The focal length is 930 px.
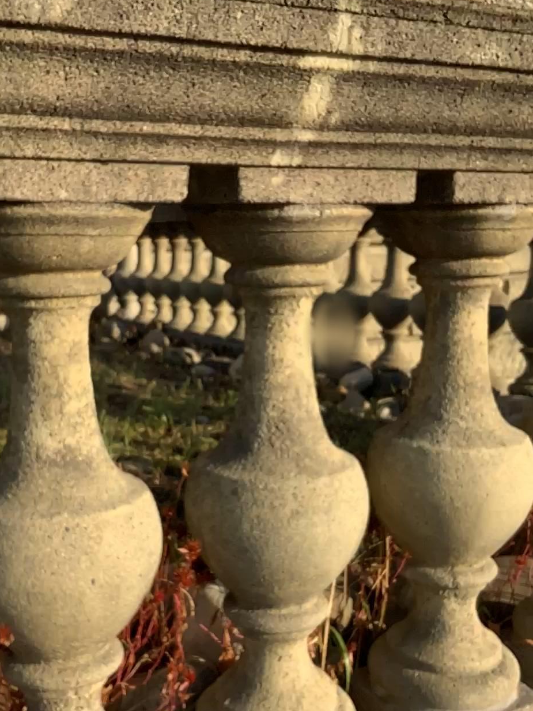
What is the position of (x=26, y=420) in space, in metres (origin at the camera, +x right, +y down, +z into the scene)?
(-0.22, 0.06, 0.85)

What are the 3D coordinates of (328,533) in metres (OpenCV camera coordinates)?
(0.07, 0.19, 0.97)

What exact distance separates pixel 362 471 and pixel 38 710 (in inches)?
19.2

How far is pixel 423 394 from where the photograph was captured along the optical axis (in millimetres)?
1129

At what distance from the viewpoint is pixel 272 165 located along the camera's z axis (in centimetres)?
86

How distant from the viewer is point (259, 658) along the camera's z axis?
1.03m

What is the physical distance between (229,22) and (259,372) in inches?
14.4

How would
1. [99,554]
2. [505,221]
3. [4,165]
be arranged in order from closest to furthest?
1. [4,165]
2. [99,554]
3. [505,221]

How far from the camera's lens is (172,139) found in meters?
0.79

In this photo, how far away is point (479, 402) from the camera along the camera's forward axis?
112 centimetres

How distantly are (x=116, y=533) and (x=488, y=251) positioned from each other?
53 cm

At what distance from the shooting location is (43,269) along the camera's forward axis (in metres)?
0.81

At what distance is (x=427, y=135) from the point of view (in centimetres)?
93

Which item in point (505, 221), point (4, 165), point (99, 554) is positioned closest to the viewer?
point (4, 165)

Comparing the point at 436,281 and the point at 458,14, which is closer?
the point at 458,14

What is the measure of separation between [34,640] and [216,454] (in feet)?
0.89

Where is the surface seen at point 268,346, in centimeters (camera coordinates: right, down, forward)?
(0, -1, 96)

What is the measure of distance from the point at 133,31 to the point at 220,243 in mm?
288

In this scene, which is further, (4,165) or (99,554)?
(99,554)

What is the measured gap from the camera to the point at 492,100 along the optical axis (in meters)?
0.93

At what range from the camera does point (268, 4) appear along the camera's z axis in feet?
2.45

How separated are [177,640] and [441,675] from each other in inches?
13.3

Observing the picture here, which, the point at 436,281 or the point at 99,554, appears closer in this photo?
the point at 99,554
